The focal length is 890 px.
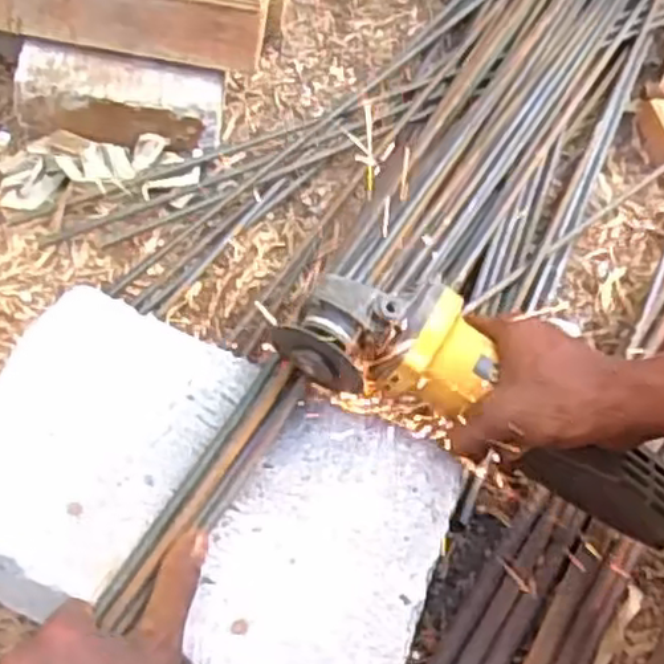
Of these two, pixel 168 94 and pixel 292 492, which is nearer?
pixel 292 492

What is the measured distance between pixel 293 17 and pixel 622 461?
0.69 meters

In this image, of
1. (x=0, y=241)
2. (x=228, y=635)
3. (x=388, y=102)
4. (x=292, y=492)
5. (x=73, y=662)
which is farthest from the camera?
(x=388, y=102)

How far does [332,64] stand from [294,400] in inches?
21.57

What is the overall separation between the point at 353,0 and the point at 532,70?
25.1 cm

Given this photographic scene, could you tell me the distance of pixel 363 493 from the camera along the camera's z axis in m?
0.57

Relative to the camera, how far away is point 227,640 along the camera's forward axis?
1.643ft

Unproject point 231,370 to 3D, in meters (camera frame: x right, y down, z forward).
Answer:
(-0.070, 0.027, 0.616)

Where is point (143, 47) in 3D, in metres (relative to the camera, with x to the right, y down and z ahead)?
(-0.182, -0.276, 0.840)

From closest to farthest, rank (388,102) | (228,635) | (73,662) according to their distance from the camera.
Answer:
(73,662) < (228,635) < (388,102)

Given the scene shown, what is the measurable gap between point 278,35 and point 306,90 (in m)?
0.10

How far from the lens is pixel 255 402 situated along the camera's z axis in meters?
0.59

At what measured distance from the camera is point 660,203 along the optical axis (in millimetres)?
930

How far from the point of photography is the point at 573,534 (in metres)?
0.63

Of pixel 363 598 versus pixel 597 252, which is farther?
pixel 597 252

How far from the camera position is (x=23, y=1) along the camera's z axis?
2.739 feet

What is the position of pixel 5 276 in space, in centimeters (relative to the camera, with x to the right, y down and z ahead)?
(-29.3, -5.0, 77.9)

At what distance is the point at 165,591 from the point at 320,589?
93mm

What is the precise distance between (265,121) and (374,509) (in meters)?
0.52

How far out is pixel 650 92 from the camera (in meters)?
1.02

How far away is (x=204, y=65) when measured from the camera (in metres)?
0.85

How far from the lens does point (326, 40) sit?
3.367 feet

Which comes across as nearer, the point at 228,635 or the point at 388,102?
the point at 228,635
